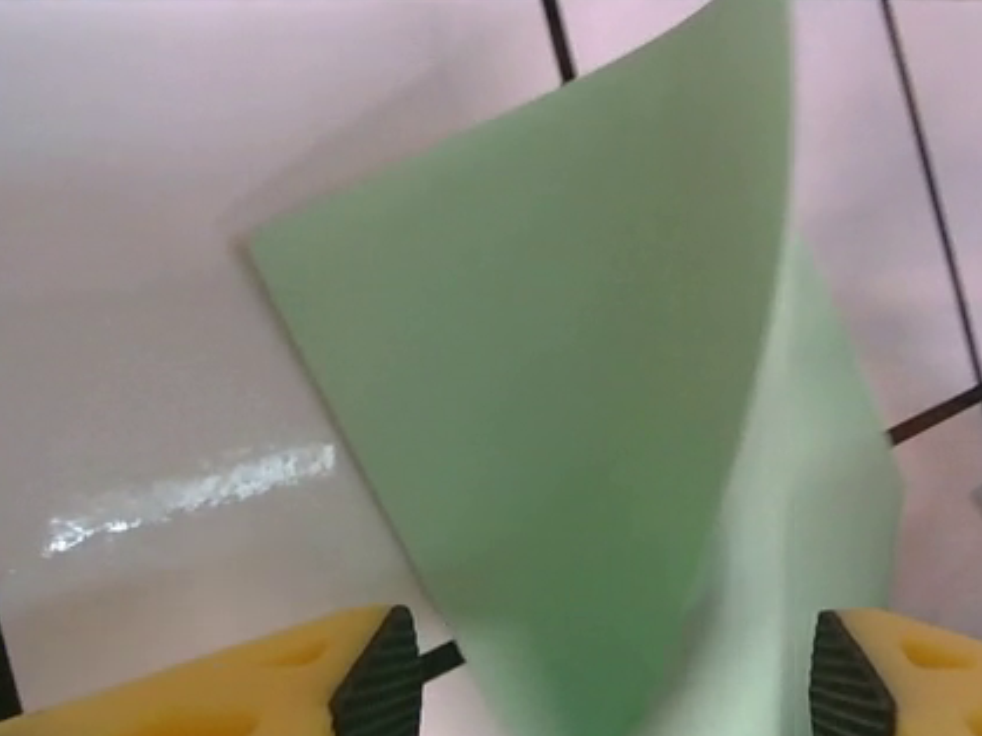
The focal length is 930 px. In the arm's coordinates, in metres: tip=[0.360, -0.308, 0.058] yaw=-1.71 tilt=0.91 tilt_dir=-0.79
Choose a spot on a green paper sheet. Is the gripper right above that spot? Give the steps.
Green paper sheet: at (563, 324)
Spot straight below the gripper: (410, 613)
Offset right in the image ≈ 0.024 m
Offset up in the image ≈ 0.044 m
Image right, in the arm's axes = (cos(yaw), sin(yaw)) = (cos(-1.71), sin(-1.71)) = (-0.139, -0.990)
Image up, in the arm's axes = (-sin(yaw), cos(yaw)) = (0.990, -0.139)
Move = offset right * image right + offset up * image up = 0.024 * (-0.139, -0.990) + 0.044 * (0.990, -0.139) = (0.040, -0.030) m
New position = tip + move = (0.360, -0.308) + (0.040, -0.030) = (0.400, -0.338) m
Distance to move = sqrt(0.040^2 + (-0.030)^2) = 0.050 m
Lined up (within 0.02 m)? 0.050 >= 0.02, so no
